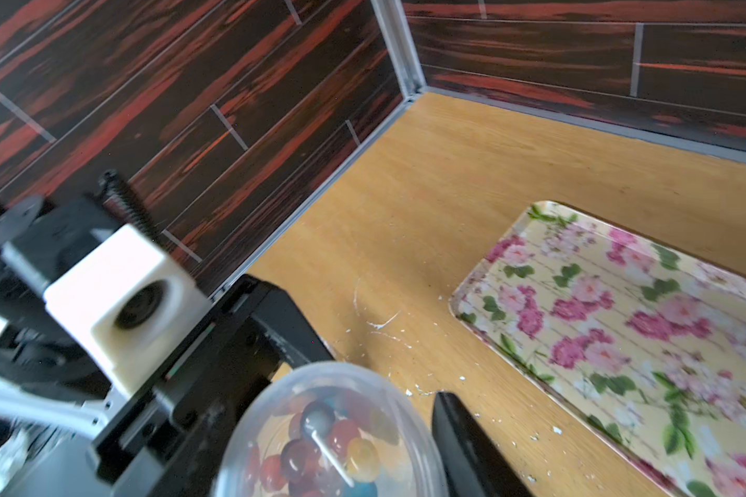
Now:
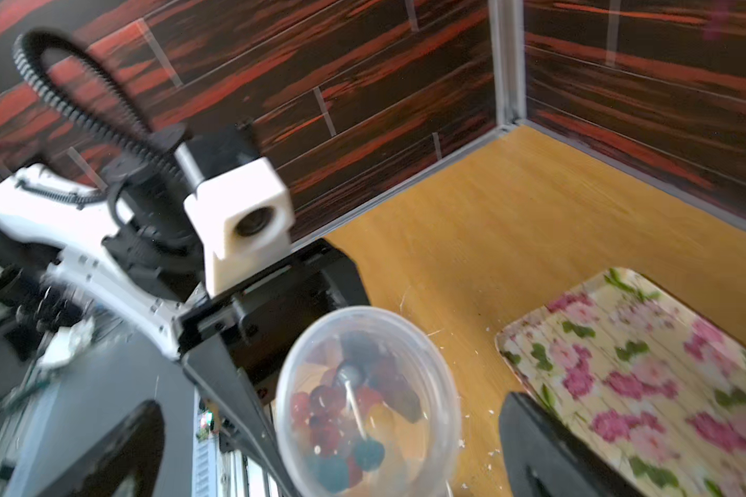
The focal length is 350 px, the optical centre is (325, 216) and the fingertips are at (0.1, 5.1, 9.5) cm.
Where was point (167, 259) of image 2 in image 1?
[58, 369]
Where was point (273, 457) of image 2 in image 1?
out of view
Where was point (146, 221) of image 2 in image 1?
[22, 326]
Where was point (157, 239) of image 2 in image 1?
[44, 341]
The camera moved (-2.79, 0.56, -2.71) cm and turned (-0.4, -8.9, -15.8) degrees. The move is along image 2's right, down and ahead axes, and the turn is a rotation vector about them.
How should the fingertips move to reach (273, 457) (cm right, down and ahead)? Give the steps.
Match in image 1: out of view, so can't triangulate
Depth by eye: about 14.4 cm
Right of the camera: about -2.2 cm
Down from the camera: about 9.2 cm
Offset = (right, down, depth) - fingertips = (-2.2, 9.2, 14.4) - (0.1, 5.1, 9.5) = (-2.3, 4.1, 4.9) cm
Between the fingers? no
